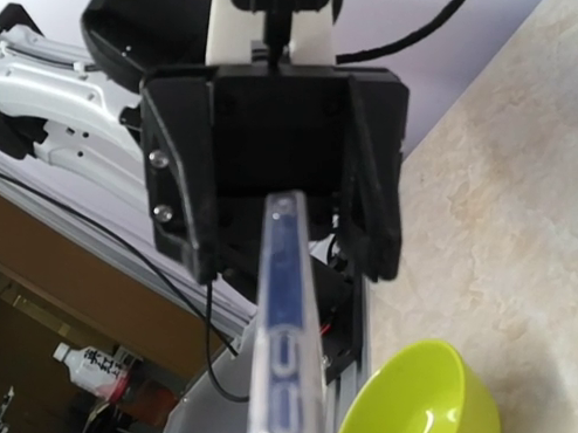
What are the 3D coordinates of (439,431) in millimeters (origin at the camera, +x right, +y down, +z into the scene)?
(91, 129, 343)

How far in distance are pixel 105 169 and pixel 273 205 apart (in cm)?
40.2

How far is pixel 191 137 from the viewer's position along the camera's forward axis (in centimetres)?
17.9

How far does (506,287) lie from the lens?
38.5cm

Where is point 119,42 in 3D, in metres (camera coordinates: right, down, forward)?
(-0.081, -0.084, 0.276)

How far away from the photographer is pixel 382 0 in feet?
2.154

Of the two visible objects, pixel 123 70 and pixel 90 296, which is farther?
pixel 90 296

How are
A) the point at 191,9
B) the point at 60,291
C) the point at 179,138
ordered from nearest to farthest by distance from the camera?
the point at 179,138
the point at 191,9
the point at 60,291

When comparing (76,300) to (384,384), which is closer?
(384,384)

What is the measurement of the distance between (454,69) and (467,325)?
38.5 cm

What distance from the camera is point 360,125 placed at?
0.623 feet

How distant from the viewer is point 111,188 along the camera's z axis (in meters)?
0.537

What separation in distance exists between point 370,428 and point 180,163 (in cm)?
25.2

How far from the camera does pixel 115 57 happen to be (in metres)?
0.292

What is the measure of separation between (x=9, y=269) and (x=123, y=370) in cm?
85.8

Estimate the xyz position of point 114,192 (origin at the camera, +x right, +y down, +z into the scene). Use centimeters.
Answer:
(-16.2, -2.3, 54.0)

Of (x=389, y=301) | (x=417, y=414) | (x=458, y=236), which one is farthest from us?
(x=389, y=301)

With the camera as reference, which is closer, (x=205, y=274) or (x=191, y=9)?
(x=205, y=274)

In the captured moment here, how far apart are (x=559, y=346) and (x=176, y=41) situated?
25.5cm

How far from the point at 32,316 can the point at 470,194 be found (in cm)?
569.8

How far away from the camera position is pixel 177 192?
209 mm

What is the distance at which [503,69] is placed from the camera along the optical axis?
599 mm

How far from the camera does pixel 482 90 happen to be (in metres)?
0.618
